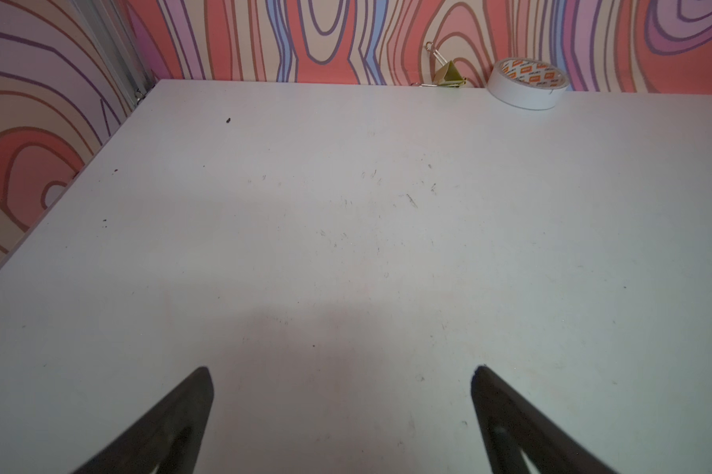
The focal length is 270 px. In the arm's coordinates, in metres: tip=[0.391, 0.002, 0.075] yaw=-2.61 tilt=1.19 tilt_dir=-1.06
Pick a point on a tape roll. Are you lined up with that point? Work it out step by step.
Tape roll: pixel (538, 89)
Going straight down, the gripper lands at: (335, 414)
Gap right in the image ~ 0.242 m
Gap up in the image ~ 0.308 m
Image right, in the arm's axes = (cos(yaw), sin(yaw)) = (cos(-2.61), sin(-2.61)) = (-0.862, -0.507)
Image up, in the arm's axes = (-sin(yaw), cos(yaw)) = (0.507, -0.862)
Move = gap right * image right + gap up * image up = 0.242 * (-0.862, -0.507) + 0.308 * (0.507, -0.862) = (-0.052, -0.388) m
Target = tip + move = (0.391, 0.002) + (-0.052, -0.388) = (0.339, -0.386) m
Distance to move = sqrt((-0.052)**2 + (-0.388)**2) = 0.391 m
Lined up (within 0.02 m)? 0.391 >= 0.02, so no
